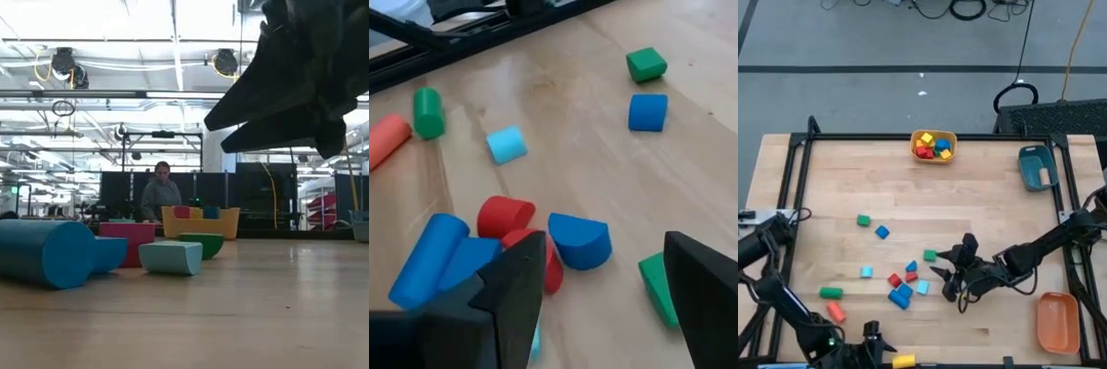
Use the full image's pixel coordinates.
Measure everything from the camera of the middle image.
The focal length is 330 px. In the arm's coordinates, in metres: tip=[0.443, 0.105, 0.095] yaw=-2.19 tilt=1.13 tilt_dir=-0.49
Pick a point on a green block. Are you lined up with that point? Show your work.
Green block: pixel (654, 287)
Spot straight below the gripper: (642, 342)
Error right in the image ~ 0.012 m
Error up in the image ~ 0.021 m
Image right, in the arm's axes = (cos(yaw), sin(yaw)) = (cos(-2.19), sin(-2.19)) = (-0.580, -0.814)
Image up, in the arm's axes = (-sin(yaw), cos(yaw)) = (0.814, -0.580)
Move = error right * image right + error up * image up = 0.012 * (-0.580, -0.814) + 0.021 * (0.814, -0.580) = (0.010, -0.022) m
Target = tip + move = (0.443, 0.105) + (0.010, -0.022) = (0.453, 0.083) m
Distance to move = sqrt(0.010**2 + (-0.022)**2) = 0.024 m
Lined up (within 0.02 m)? 0.024 >= 0.02, so no
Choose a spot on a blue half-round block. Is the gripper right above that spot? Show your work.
Blue half-round block: pixel (581, 241)
Spot straight below the gripper: (642, 342)
Error right in the image ~ -0.025 m
Error up in the image ~ 0.049 m
Image right, in the arm's axes = (cos(yaw), sin(yaw)) = (cos(-2.19), sin(-2.19)) = (-0.580, -0.814)
Image up, in the arm's axes = (-sin(yaw), cos(yaw)) = (0.814, -0.580)
Move = error right * image right + error up * image up = -0.025 * (-0.580, -0.814) + 0.049 * (0.814, -0.580) = (0.054, -0.008) m
Target = tip + move = (0.443, 0.105) + (0.054, -0.008) = (0.497, 0.097) m
Distance to move = sqrt(0.054**2 + (-0.008)**2) = 0.055 m
Lined up (within 0.02 m)? 0.055 >= 0.02, so no
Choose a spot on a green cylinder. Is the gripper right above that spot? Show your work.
Green cylinder: pixel (426, 110)
Spot straight below the gripper: (642, 342)
Error right in the image ~ -0.182 m
Error up in the image ~ 0.226 m
Image right, in the arm's axes = (cos(yaw), sin(yaw)) = (cos(-2.19), sin(-2.19)) = (-0.580, -0.814)
Image up, in the arm's axes = (-sin(yaw), cos(yaw)) = (0.814, -0.580)
Move = error right * image right + error up * image up = -0.182 * (-0.580, -0.814) + 0.226 * (0.814, -0.580) = (0.290, 0.017) m
Target = tip + move = (0.443, 0.105) + (0.290, 0.017) = (0.733, 0.122) m
Distance to move = sqrt(0.290**2 + 0.017**2) = 0.290 m
Lined up (within 0.02 m)? 0.290 >= 0.02, so no
